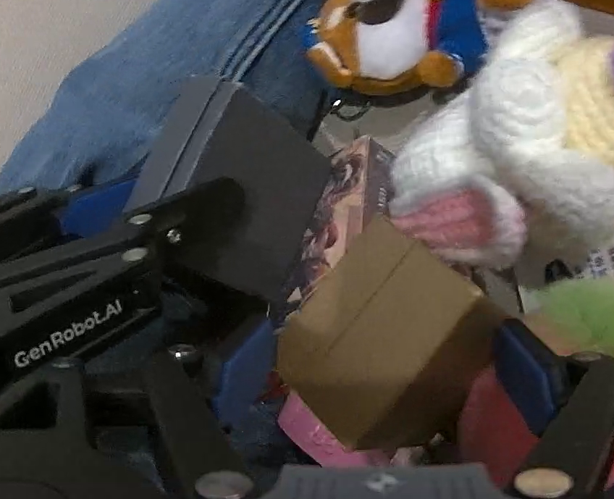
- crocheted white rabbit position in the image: x=540, y=140
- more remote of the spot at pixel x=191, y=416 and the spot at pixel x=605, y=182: spot at pixel x=605, y=182
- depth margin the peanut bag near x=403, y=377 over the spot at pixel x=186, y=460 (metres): No peanut bag in view.
